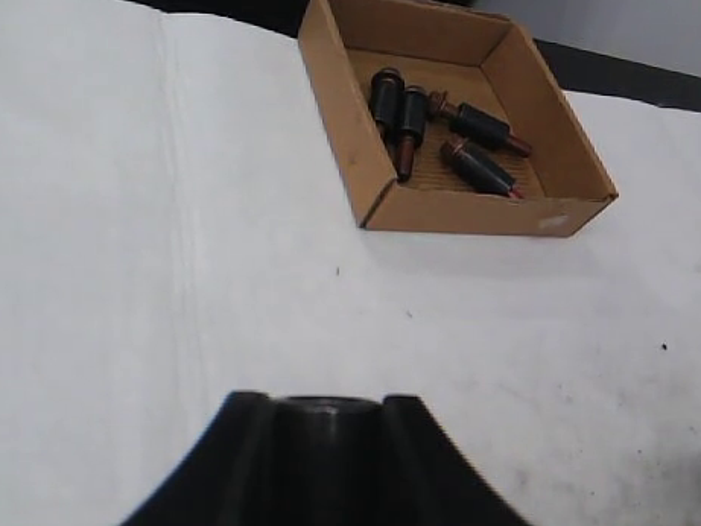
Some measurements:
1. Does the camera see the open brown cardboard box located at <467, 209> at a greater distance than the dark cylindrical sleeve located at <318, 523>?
yes
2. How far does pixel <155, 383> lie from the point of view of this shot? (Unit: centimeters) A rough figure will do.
From the viewpoint of this photo, pixel <155, 383> is 30 centimeters away.
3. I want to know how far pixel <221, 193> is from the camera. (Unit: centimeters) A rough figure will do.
The distance between the lens and pixel <221, 193> is 37 centimeters.
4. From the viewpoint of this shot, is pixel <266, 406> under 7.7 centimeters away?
no
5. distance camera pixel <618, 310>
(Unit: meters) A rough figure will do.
Pixel <618, 310> is at a depth of 0.44 meters.
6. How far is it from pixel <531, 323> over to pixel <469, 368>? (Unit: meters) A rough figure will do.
A straight line from pixel <531, 323> to pixel <469, 368> would be 0.06 meters long.
